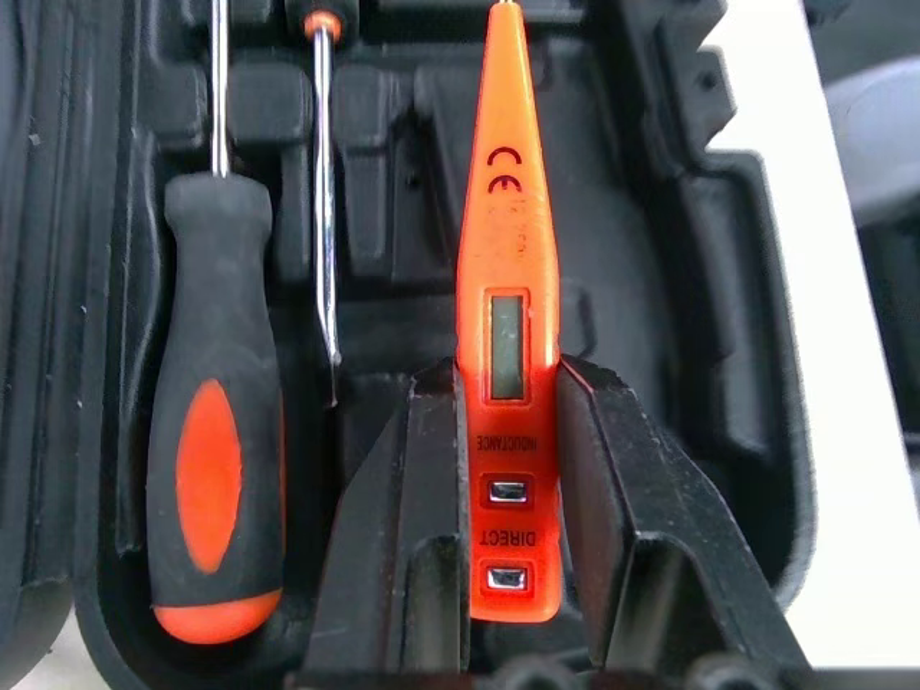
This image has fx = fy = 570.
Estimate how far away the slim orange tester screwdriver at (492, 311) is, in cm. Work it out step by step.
Real size ≈ 1.6 cm
Edge pixels: (456, 312), (558, 311)
Size in the image = √((558 − 456)² + (312 − 311)²) = 102 px
Distance from the camera = focal length × real size ÷ size in the image = 570 × 1.6 ÷ 102 = 8.9 cm
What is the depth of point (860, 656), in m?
0.129
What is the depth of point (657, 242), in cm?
14.2
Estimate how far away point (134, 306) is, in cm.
11.0
